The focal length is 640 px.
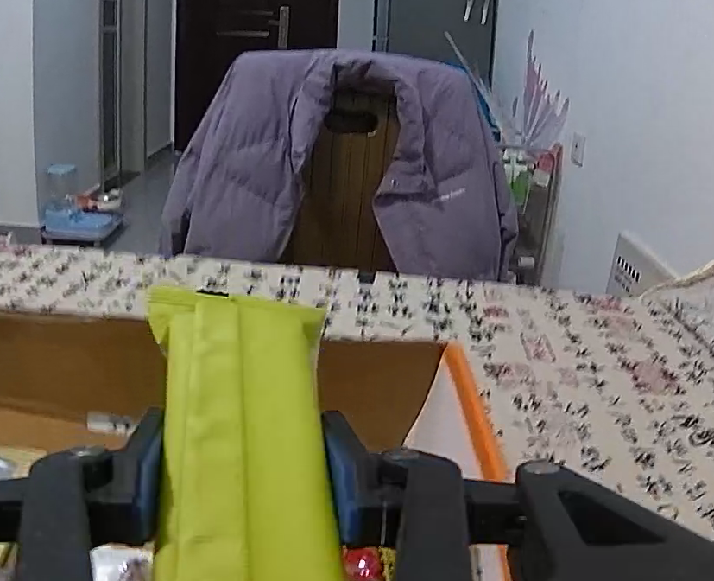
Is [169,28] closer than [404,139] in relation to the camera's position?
No

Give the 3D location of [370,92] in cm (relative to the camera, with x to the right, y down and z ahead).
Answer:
(3.0, -34.1, 108.1)

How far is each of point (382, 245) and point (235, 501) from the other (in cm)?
104.5

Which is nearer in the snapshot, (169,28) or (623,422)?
(623,422)

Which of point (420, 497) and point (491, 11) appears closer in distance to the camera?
point (420, 497)

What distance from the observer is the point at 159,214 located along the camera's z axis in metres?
3.169

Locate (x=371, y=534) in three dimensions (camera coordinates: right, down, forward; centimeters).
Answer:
(0.3, 3.8, 9.6)

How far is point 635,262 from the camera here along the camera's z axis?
4.449 feet

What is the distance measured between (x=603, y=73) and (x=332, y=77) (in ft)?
3.024

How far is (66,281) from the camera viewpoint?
1.701 ft

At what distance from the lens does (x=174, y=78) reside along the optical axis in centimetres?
449.4

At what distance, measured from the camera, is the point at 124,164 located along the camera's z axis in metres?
3.788

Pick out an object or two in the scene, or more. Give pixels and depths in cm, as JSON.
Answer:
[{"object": "green packet", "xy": [243, 454], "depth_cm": 11.0}, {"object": "open cardboard box", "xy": [36, 350], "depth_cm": 32.0}]

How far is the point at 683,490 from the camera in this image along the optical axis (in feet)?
1.088

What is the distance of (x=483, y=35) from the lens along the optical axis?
9.225 ft

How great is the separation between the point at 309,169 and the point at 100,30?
261.2 cm

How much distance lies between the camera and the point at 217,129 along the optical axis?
110.6cm

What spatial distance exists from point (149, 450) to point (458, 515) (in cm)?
5.5
